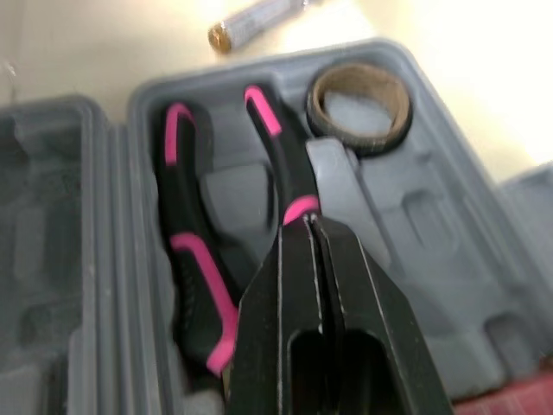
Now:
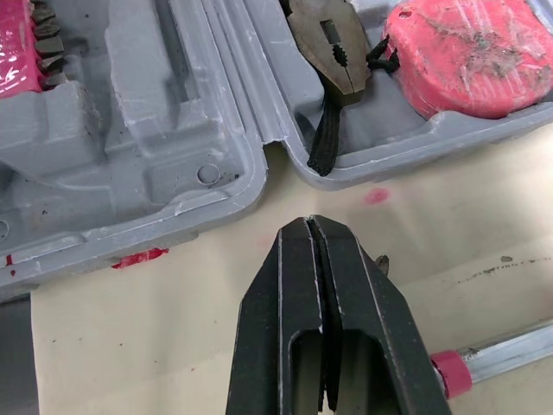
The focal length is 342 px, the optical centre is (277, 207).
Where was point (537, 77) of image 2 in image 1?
out of view
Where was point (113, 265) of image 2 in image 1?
out of view
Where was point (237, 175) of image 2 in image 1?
out of view
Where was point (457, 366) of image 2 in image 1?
out of view
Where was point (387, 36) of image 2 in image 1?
out of view
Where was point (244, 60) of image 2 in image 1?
out of view
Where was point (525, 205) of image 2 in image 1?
out of view
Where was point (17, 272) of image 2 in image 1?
out of view
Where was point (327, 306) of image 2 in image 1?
on the gripper
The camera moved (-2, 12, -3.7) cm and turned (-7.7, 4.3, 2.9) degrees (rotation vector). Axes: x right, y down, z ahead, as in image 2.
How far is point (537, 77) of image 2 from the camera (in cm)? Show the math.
Match in image 1: out of view, so can't triangulate
Depth by eye ≈ 11.7 cm
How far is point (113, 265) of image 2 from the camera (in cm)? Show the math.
Match in image 1: out of view, so can't triangulate
Depth by eye ≈ 11.5 cm
